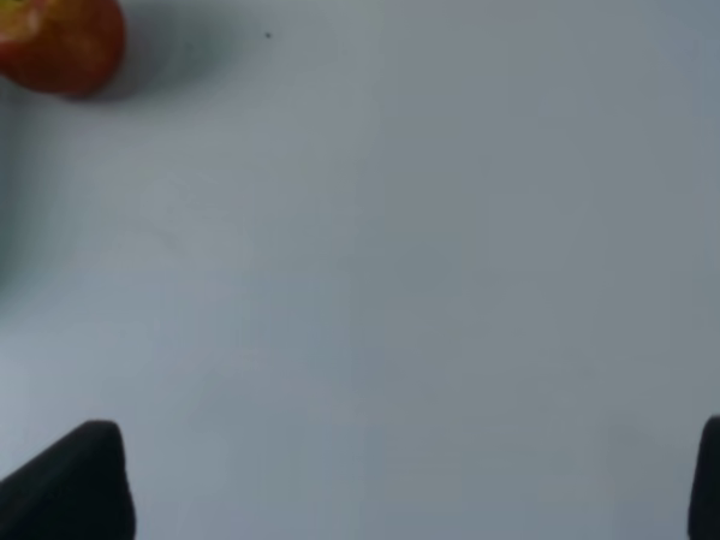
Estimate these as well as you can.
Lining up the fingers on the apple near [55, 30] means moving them 7 inches left and 1 inch up.
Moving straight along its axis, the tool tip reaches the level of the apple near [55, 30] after 12 inches.
